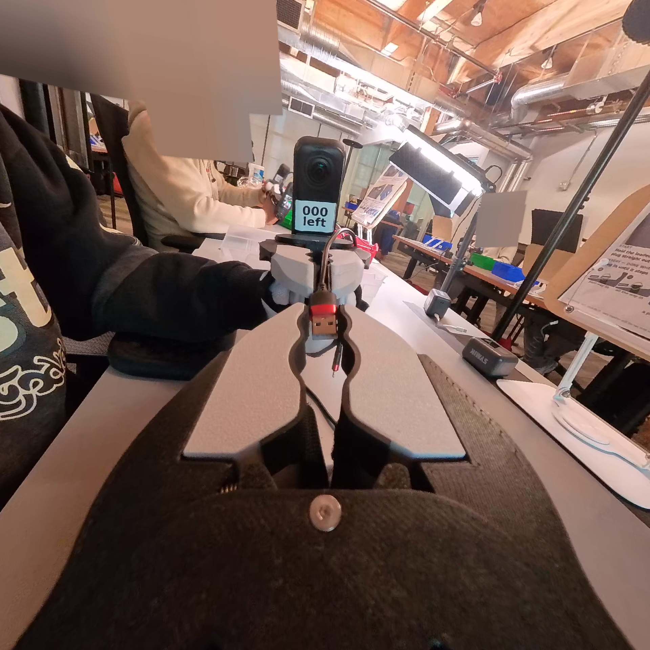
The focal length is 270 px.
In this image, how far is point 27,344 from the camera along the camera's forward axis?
228mm

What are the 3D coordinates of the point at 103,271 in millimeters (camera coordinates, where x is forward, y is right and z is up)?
(306, -249, 60)

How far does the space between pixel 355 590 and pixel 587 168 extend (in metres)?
6.187

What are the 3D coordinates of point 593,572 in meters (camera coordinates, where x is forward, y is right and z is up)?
(0.231, 0.227, -0.210)

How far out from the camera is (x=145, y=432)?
0.223ft

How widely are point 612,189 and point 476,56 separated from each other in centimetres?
269.3

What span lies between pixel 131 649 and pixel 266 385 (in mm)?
52

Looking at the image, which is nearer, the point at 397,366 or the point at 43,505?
the point at 397,366

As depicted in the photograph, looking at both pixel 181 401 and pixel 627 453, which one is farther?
pixel 627 453

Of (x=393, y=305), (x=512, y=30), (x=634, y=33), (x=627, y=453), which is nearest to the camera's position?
(x=627, y=453)

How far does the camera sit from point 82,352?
13.21 inches

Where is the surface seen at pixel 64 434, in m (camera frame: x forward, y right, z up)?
(0.209, -0.200, -0.084)

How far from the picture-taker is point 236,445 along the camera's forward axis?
0.065 m

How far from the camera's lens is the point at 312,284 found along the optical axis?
0.151m

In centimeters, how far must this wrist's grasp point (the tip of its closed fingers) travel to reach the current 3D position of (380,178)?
143.2

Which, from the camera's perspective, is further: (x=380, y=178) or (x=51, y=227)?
(x=380, y=178)

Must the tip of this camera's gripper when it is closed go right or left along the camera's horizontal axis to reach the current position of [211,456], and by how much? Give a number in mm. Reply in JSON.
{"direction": "left", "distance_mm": 26}

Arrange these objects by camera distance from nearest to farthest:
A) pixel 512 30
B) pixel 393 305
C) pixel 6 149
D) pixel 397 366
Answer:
1. pixel 397 366
2. pixel 6 149
3. pixel 393 305
4. pixel 512 30

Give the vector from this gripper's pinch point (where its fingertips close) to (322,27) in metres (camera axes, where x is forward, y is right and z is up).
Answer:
(3.387, -0.028, 3.847)

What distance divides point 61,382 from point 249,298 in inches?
7.24

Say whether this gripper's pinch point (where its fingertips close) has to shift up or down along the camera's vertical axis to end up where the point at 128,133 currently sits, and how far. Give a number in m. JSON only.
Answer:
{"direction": "up", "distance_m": 0.566}

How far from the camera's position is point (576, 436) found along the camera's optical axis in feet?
1.325

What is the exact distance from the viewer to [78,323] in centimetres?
30.3

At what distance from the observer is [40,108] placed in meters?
0.426

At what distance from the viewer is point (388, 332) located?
4.17 inches

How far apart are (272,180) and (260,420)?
48.10 inches

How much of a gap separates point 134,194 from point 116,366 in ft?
2.792
